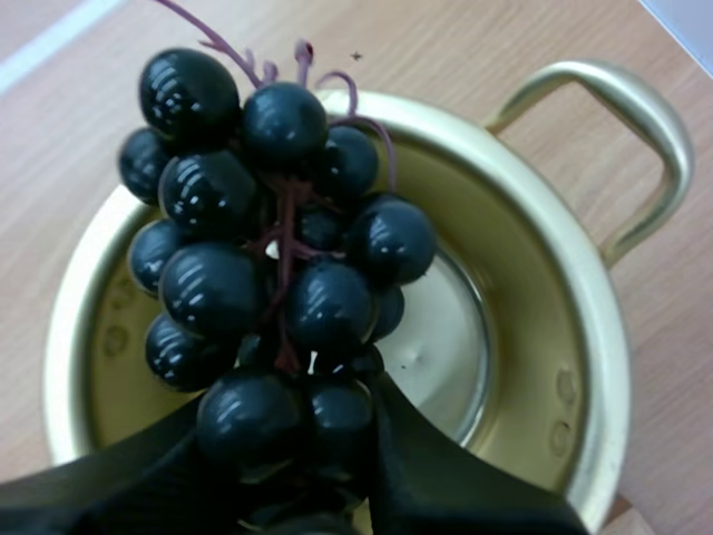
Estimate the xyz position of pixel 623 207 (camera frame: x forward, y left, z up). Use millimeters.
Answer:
(190, -117, 28)

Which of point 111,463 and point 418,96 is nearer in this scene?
point 111,463

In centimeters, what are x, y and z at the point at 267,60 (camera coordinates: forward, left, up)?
(20.9, 4.4, 10.3)

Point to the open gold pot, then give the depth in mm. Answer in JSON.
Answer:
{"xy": [580, 334], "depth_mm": 116}

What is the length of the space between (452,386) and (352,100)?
0.123 meters

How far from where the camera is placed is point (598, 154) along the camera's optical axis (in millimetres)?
193

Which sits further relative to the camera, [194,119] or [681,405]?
[681,405]

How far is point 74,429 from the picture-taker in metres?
0.126

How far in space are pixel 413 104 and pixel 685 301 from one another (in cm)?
15.1

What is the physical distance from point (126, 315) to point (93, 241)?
2.6 centimetres

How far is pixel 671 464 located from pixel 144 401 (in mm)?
210

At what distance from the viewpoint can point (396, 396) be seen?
10.2 cm

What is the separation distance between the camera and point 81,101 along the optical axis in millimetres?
213

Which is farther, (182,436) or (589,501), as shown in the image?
(589,501)

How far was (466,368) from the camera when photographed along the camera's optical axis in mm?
186

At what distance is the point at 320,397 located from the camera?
3.54 inches

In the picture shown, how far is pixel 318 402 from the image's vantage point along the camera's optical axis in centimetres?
8.9

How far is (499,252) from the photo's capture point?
149 millimetres
